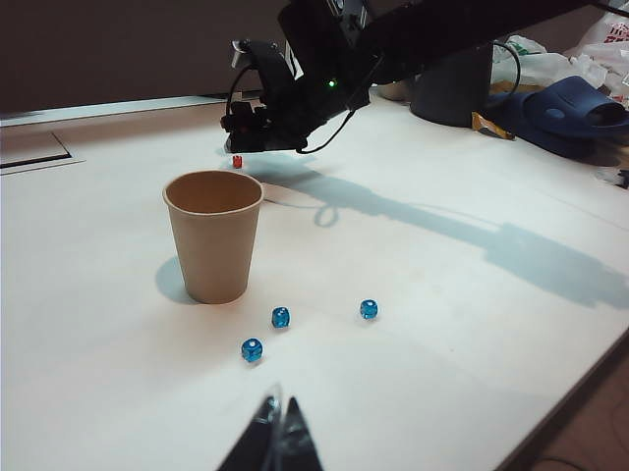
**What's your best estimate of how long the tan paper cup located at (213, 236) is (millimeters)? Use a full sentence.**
Measured along its longest side, the tan paper cup located at (213, 236) is about 112 millimeters.

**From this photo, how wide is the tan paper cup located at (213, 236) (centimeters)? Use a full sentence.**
The estimated width of the tan paper cup located at (213, 236) is 6.0 centimeters.

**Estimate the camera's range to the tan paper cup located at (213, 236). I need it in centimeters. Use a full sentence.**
The tan paper cup located at (213, 236) has a depth from the camera of 32.7 centimeters.

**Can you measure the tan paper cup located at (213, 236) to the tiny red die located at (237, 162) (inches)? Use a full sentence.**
The estimated distance from the tiny red die located at (237, 162) to the tan paper cup located at (213, 236) is 11.8 inches.

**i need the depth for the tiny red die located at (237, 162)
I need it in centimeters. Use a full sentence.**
The estimated depth of the tiny red die located at (237, 162) from the camera is 60.6 centimeters.

